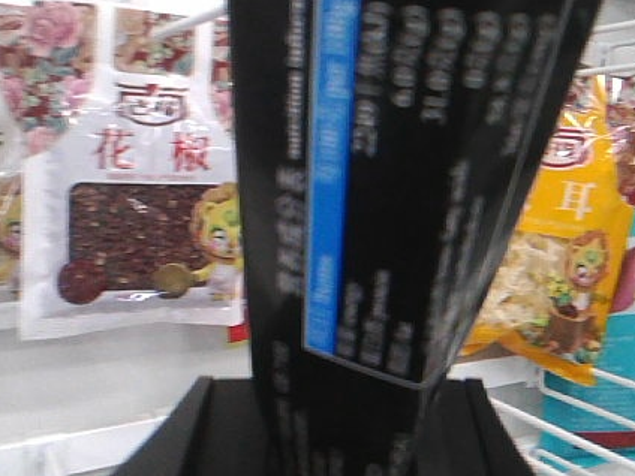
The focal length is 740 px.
Question: Guess how far point (140, 216) is from the lens.
Answer: Maybe 0.441 meters.

Question: Say the depth of point (187, 156).
Answer: Maybe 0.447 meters.

Question: Need depth of point (469, 315) from the camera.
Answer: Somewhere near 0.075 meters.

Question: Depth check: which is nearer the camera, point (174, 116) or point (474, 189)?
Answer: Point (474, 189), I think.

